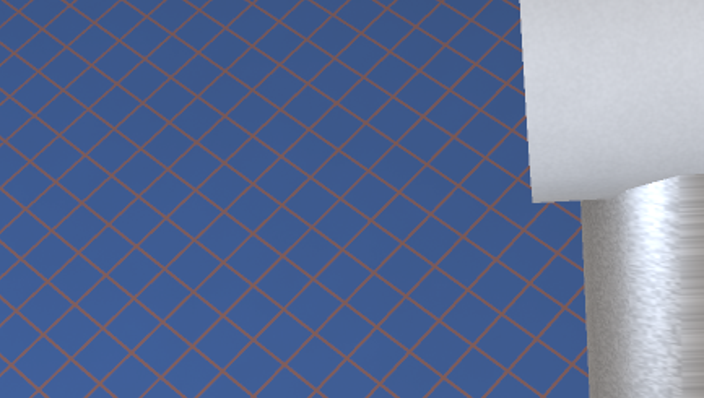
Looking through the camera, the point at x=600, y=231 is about 25.0 cm away.
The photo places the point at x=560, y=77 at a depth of 22.3 cm.
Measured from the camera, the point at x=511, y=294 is 58.1 cm away.
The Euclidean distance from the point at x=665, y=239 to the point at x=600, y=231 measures 1.4 cm.
